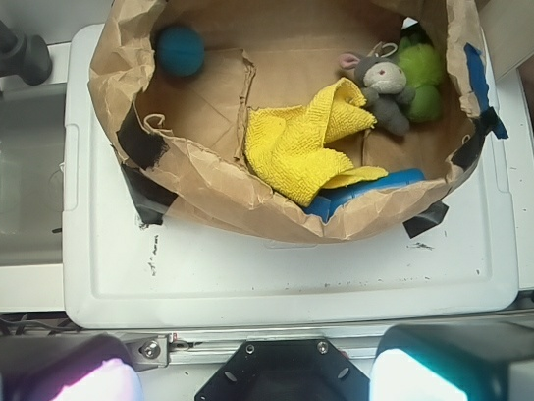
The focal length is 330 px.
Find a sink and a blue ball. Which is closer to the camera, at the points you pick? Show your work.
Sink: at (3, 187), depth: about 38.3 cm
Blue ball: at (179, 49), depth: about 26.1 cm
Compare the depths: 26.1 < 38.3
Answer: blue ball
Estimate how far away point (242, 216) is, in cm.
17.5
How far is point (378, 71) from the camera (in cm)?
23.6
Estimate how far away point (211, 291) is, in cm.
28.2
